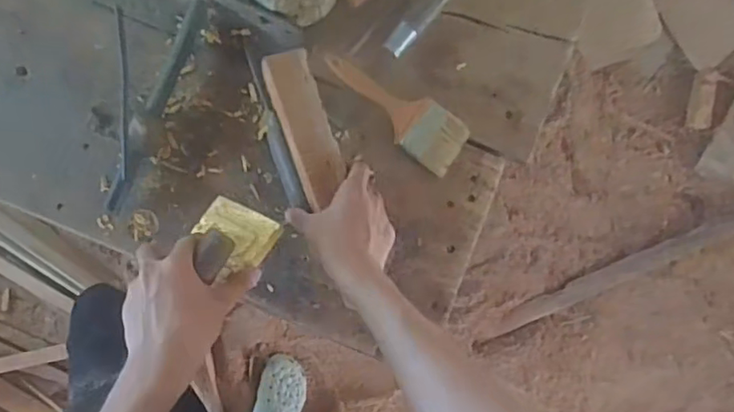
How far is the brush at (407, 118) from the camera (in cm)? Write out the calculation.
Edges: (324, 56), (455, 160)
True size across the view: about 19.7 cm
Size in pixels = sqrt((455 - 324)^2 + (160 - 56)^2) = 167 px
Focal length: about 590 px
Distance = focal length * true size / size in pixels = 590 * 19.7 / 167 = 69.6 cm
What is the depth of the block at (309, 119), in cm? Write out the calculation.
Edges: (272, 54), (327, 206)
True size across the view: about 17.5 cm
Size in pixels = sqrt((327 - 272)^2 + (206 - 54)^2) = 162 px
Distance = focal length * true size / size in pixels = 590 * 17.5 / 162 = 63.7 cm
